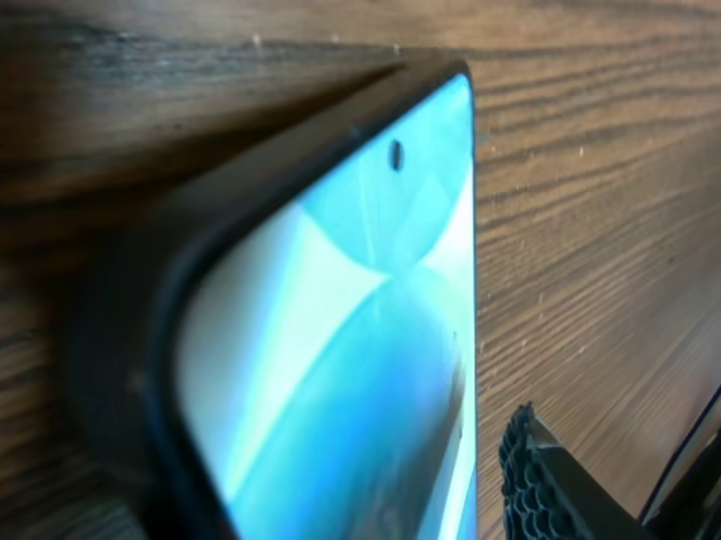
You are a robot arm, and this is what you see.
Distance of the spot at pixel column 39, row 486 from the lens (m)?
0.068 m
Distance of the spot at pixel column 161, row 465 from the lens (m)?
0.054 m
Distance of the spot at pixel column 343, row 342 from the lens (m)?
0.069 m
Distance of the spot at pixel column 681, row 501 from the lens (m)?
0.363 m
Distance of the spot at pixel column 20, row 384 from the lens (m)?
0.063 m
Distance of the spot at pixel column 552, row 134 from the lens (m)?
0.112 m
